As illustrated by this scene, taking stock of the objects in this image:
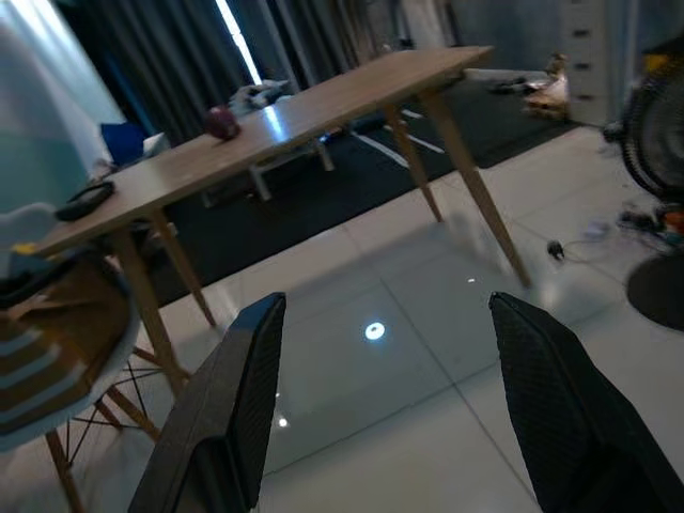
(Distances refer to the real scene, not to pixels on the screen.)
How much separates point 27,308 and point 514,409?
0.995 meters

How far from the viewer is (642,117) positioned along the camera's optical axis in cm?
87.7

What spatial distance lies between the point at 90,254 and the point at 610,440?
3.982 ft

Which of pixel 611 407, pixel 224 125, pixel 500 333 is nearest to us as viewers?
pixel 611 407

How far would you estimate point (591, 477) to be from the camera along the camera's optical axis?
0.075m

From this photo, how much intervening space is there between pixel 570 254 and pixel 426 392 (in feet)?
2.005

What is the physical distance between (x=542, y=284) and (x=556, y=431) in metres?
1.259

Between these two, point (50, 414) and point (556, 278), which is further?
point (556, 278)

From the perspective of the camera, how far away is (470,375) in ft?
3.464

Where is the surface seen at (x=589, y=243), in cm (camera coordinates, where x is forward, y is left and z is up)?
(129.7, -73.3, 3.0)

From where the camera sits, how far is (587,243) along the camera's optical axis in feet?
4.260

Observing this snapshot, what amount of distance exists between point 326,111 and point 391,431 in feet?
2.450

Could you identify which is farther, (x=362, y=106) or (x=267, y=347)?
(x=362, y=106)

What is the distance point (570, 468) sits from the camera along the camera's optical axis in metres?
0.078

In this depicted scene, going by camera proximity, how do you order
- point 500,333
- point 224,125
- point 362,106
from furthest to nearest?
point 224,125 → point 362,106 → point 500,333

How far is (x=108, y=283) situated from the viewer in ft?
3.568

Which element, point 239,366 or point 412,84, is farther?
point 412,84

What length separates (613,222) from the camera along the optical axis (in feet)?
4.364

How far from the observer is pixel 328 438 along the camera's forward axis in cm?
105.8

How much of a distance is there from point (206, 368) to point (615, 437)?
0.220 feet

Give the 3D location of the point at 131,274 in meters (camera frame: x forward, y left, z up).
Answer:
(1.031, 0.498, -0.049)

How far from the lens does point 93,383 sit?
0.920 metres

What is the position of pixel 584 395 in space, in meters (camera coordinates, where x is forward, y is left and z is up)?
(0.073, -0.040, -0.024)
